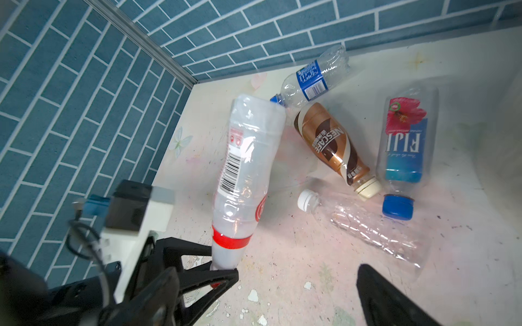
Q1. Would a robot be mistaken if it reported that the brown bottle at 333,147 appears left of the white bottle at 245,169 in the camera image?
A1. Yes

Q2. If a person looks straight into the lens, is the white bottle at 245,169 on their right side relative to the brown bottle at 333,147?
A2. Yes

